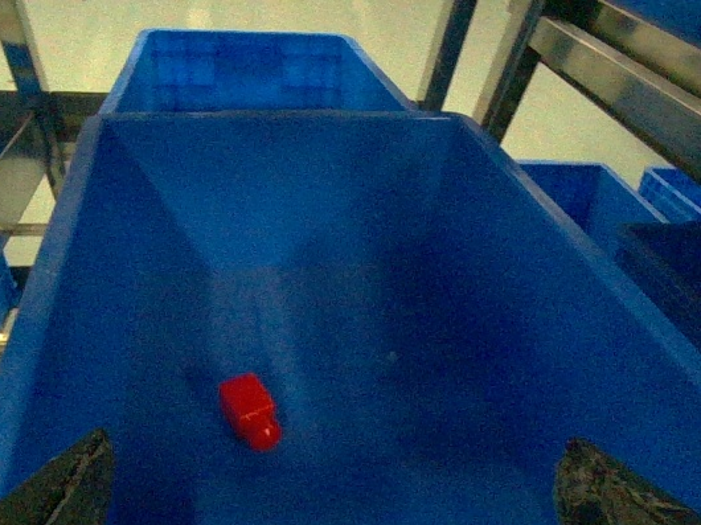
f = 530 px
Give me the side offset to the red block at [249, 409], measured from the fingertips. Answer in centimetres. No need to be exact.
4 centimetres to the left.

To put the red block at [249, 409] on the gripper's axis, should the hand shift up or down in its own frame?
Down.

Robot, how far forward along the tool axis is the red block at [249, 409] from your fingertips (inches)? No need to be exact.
9 inches.

